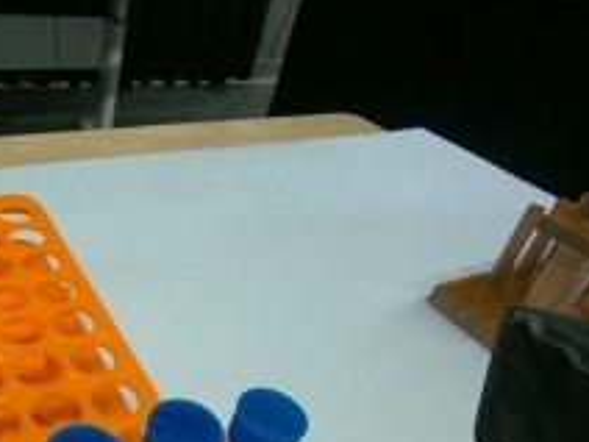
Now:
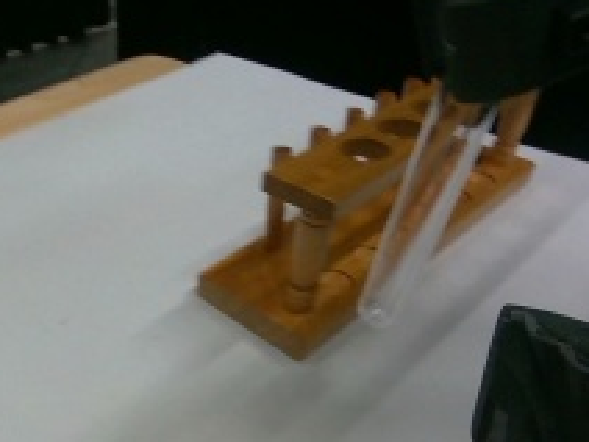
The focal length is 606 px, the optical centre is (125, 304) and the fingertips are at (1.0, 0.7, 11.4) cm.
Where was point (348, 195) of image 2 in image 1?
out of view
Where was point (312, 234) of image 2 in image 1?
[561, 272]
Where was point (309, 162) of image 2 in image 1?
[579, 215]
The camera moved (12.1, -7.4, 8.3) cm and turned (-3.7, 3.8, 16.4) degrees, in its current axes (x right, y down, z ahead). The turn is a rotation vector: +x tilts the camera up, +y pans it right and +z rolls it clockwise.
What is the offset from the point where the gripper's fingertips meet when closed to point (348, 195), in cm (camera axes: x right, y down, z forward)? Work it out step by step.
In image 1: out of view, so can't triangulate
Depth: about 23.2 cm
Right of the camera = (x - centre x) * depth / focal length = (348 - 125) * 23.2 / 606 = 8.5 cm
Down from the camera = (y - centre y) * depth / focal length = (195 - 304) * 23.2 / 606 = -4.2 cm
Offset = (right, down, depth) - fingertips = (8.5, -4.2, 23.2) - (1.0, 0.7, 11.4) = (7.5, -4.9, 11.8) cm
Between the fingers? no
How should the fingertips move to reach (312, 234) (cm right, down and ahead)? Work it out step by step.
In image 1: (561, 272)
Lens distortion: small
Without the rotation = (561, 272) rotated by (3.7, -3.8, -16.4) degrees = (477, 123)
Shift in x = 477 - 312 = 165 px
Pixels from centre = 477 - 125 = 352 px
Depth = (focal length * move right - pixels from centre * move ahead) / shift = (606 * 12.1 - 352 * 8.3) / 165 = (7332.6 - 2921.6) / 165 = 4411 / 165 = 26.7 cm
Right of the camera = (x - centre x) * depth / focal length = (312 - 125) * 26.7 / 606 = 8.2 cm
Down from the camera = (y - centre y) * depth / focal length = (234 - 304) * 26.7 / 606 = -3.1 cm
Offset = (right, down, depth) - fingertips = (8.2, -3.1, 26.7) - (1.0, 0.7, 11.4) = (7.2, -3.8, 15.3) cm
Between the fingers? no
